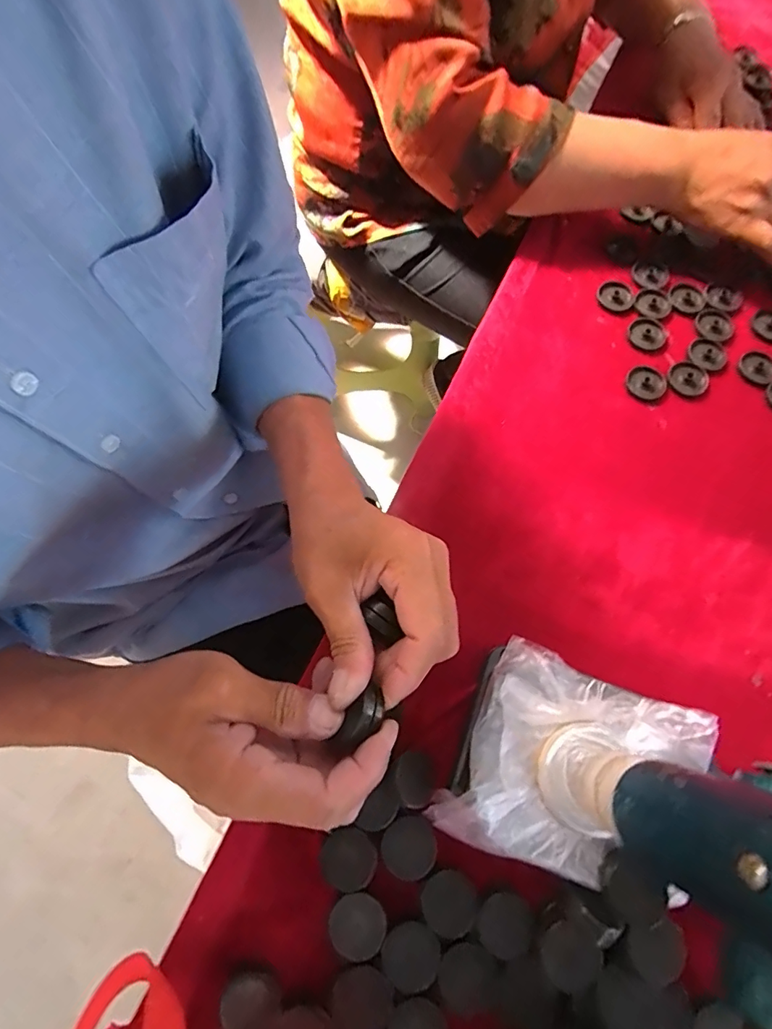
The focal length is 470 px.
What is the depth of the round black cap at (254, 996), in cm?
26.5
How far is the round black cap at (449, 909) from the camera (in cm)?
27.9
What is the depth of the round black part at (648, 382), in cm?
39.6
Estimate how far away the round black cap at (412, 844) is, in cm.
28.7
